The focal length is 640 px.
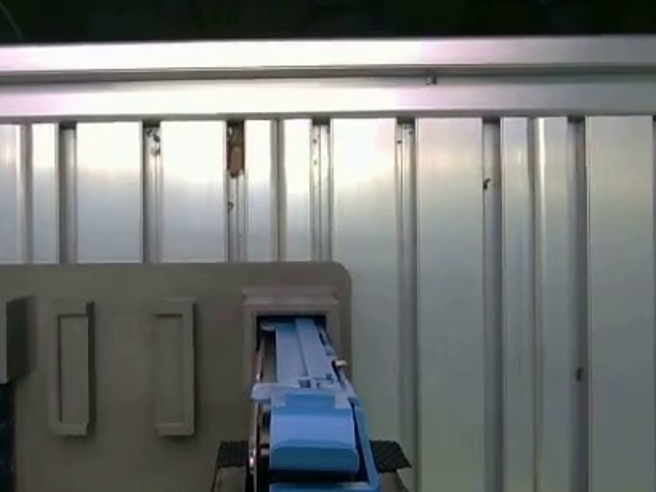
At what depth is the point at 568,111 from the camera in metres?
0.31

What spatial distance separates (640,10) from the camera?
1186mm

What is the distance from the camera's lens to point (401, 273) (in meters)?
0.31

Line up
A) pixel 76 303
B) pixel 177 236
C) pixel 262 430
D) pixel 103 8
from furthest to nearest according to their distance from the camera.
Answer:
1. pixel 103 8
2. pixel 177 236
3. pixel 76 303
4. pixel 262 430

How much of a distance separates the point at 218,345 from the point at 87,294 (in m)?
0.07

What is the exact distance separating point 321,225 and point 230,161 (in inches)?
2.08

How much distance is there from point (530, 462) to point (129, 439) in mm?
188

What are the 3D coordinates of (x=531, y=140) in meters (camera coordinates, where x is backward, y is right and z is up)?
(-0.310, 0.096, 0.050)

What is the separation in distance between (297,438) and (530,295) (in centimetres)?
20.8

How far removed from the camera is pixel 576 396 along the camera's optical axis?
0.31 metres

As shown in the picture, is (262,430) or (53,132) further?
(53,132)

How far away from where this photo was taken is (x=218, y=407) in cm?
28.9

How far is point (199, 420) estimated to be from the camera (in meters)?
0.29

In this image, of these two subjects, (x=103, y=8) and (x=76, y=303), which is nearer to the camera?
(x=76, y=303)

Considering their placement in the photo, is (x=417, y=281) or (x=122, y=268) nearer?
(x=122, y=268)

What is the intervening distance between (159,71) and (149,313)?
11.3 cm

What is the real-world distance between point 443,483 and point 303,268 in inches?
4.78

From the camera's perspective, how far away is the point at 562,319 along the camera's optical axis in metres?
0.31

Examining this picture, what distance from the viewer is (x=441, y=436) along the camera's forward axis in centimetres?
30.8

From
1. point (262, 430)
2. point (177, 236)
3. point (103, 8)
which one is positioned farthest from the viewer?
point (103, 8)

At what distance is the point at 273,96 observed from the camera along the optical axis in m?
0.30

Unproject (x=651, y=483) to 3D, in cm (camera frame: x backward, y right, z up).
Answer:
(-31.6, 15.1, -11.1)

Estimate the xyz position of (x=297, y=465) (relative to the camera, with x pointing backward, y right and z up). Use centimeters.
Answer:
(-12.8, -0.6, -4.4)
